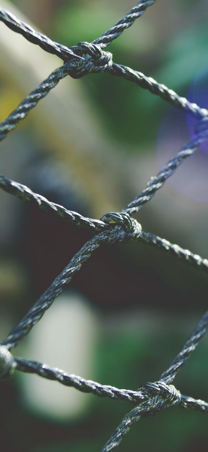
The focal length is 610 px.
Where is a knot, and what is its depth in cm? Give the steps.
Pixel: (89, 60)
Edges: (65, 64), (112, 54)
Size in pixels = √((112 - 65)² + (64 - 54)²) = 48 px
Actual size ≈ 1.1 cm
Depth = focal length · actual size / size in pixels = 610 · 1.1 / 48 = 14.0 cm
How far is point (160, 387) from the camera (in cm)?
14.7
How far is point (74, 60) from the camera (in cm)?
14.1
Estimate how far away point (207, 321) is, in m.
0.164
